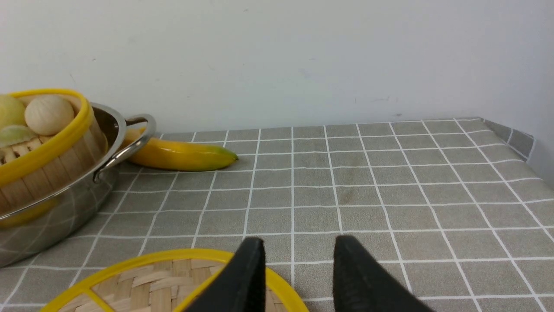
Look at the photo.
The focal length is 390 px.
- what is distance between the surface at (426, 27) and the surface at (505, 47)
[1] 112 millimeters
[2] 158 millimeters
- 1
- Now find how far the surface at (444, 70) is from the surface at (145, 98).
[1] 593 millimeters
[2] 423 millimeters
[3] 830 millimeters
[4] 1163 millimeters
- 2
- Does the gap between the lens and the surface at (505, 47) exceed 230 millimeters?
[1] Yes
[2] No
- 1
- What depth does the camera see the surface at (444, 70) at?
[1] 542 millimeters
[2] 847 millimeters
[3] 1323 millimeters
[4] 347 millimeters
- 1
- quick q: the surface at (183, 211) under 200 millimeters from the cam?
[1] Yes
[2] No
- 2
